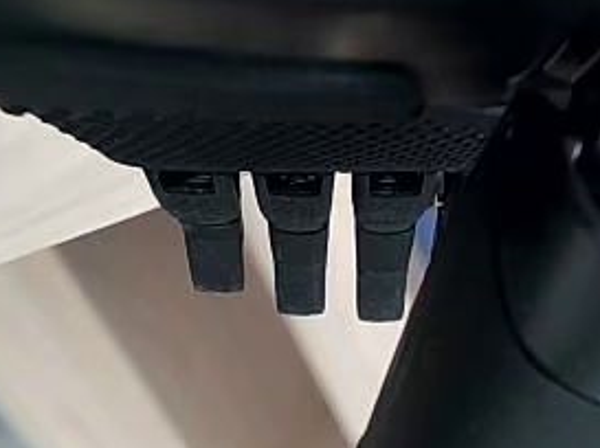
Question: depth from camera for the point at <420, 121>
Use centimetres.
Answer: ~7.2 cm

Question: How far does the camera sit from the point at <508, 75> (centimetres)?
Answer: ~5.7 cm

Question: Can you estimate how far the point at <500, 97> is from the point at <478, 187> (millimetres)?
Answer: ~9 mm

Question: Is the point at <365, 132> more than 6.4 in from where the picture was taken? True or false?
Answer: false

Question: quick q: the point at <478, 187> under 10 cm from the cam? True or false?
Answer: true

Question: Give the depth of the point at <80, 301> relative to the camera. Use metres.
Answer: ~0.668 m

